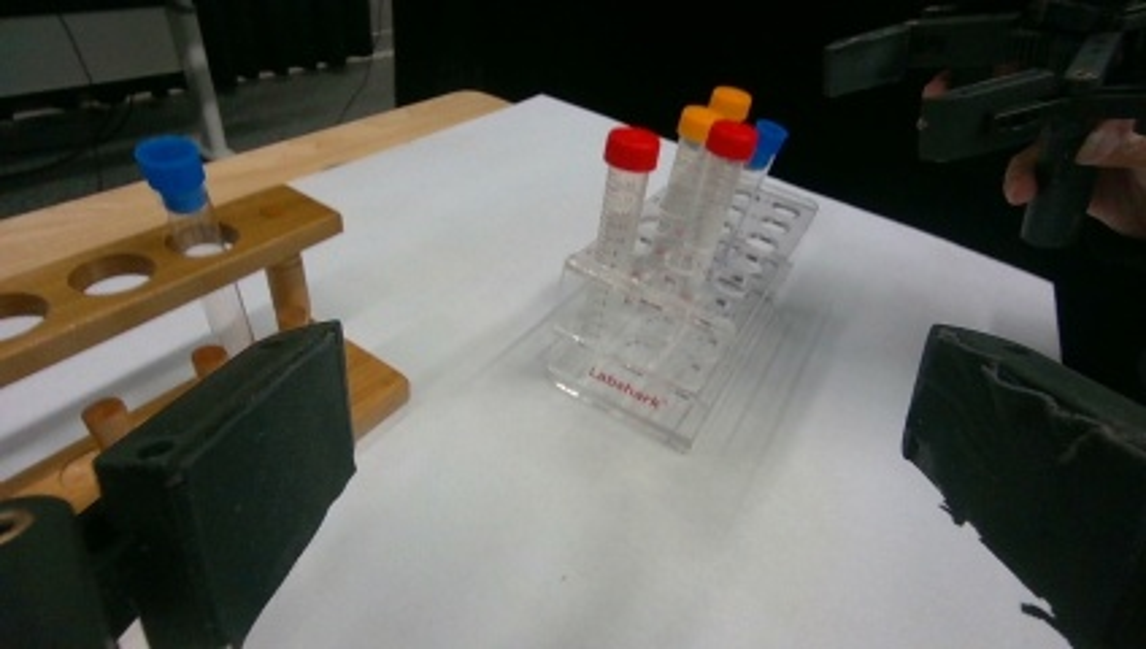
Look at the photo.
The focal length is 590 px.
Q1. Along the viewing direction, how far away is the wooden tube rack?
(a) 0.480 meters
(b) 0.099 meters
(c) 0.218 meters
A1. c

Q2. how long the blue cap at (168,158) is?
(a) 0.183 meters
(b) 0.047 meters
(c) 0.092 meters
(d) 0.024 meters
A2. d

Q3. Tell me the distance from the camera to the blue cap at (168,158).
(a) 0.174 meters
(b) 0.119 meters
A3. a

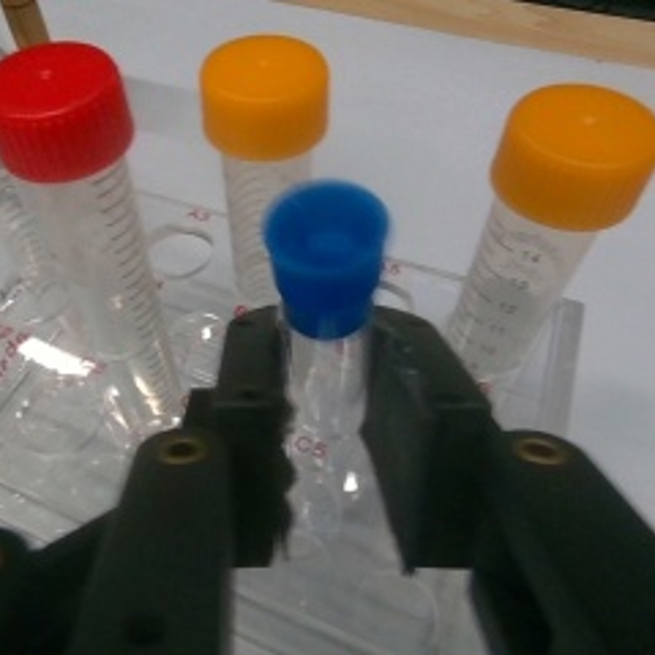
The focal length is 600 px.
Q4. Along the viewing direction, how far away is the blue screw cap?
(a) 0.123 meters
(b) 0.209 meters
(c) 0.357 meters
(d) 0.072 meters
A4. d

Q5. how long the blue screw cap is?
(a) 0.047 meters
(b) 0.020 meters
(c) 0.031 meters
A5. b

